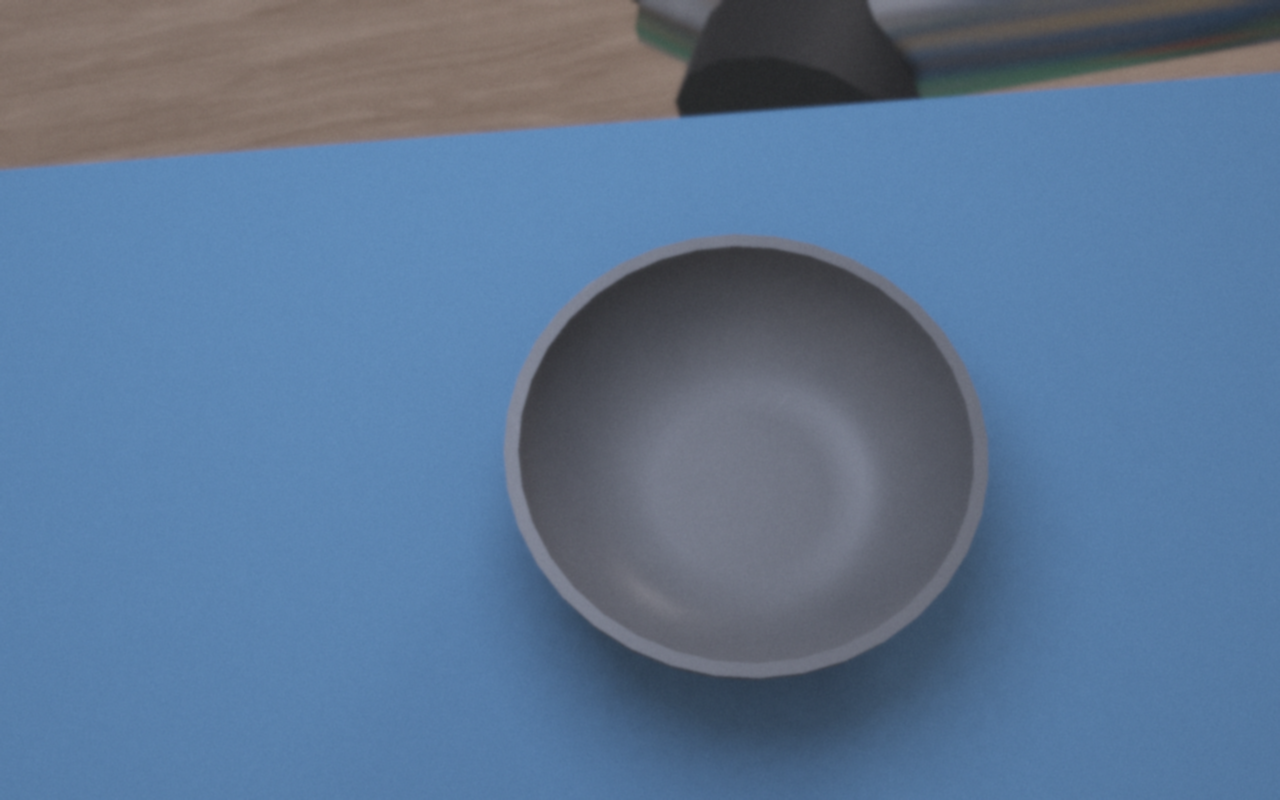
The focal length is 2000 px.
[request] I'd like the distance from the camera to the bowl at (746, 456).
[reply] Around 44.6 centimetres
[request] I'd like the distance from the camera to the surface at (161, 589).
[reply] Around 43.6 centimetres
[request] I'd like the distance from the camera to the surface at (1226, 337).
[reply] Around 46.3 centimetres
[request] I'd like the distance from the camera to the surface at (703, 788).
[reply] Around 41.8 centimetres
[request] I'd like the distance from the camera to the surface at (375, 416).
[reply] Around 45.4 centimetres
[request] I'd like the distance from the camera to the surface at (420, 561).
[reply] Around 43.9 centimetres
